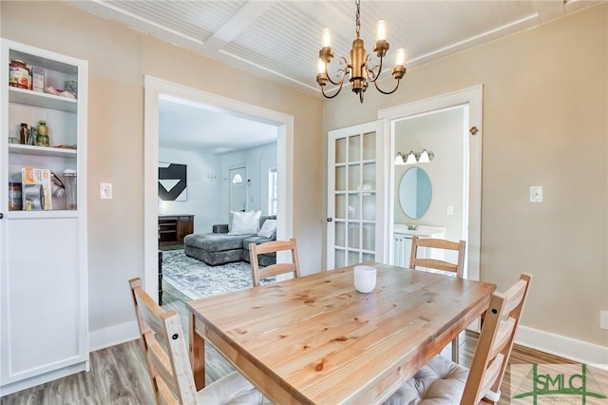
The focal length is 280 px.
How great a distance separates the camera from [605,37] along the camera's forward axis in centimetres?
195

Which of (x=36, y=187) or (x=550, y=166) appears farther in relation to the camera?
(x=550, y=166)

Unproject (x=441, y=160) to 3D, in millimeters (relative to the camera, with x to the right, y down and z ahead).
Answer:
(2017, -621, 4172)

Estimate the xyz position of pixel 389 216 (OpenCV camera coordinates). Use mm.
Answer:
(956, 153, 3156)

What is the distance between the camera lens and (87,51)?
6.94 feet

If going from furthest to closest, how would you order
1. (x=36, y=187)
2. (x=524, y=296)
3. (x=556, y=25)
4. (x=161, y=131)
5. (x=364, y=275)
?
(x=161, y=131)
(x=556, y=25)
(x=36, y=187)
(x=364, y=275)
(x=524, y=296)

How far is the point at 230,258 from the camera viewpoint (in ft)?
16.7

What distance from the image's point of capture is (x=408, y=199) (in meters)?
4.53

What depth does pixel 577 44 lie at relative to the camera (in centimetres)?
205

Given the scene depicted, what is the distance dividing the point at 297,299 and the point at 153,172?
6.00ft

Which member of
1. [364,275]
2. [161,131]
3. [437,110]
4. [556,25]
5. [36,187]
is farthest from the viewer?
[161,131]

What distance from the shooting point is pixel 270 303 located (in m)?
1.24

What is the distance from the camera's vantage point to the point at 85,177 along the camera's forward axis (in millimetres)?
1874

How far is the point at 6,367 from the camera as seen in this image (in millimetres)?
1612

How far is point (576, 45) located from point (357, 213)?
2.29 m

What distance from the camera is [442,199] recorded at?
4.16 meters

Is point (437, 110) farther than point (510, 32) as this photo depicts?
Yes

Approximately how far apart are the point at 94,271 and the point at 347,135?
287cm

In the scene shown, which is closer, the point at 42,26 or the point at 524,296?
the point at 524,296

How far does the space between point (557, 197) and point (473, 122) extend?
2.86ft

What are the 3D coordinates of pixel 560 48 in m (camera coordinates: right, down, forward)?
(1.91, -1.14, 2.11)

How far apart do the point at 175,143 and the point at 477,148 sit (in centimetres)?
624

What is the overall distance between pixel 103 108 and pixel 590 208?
3.65 m
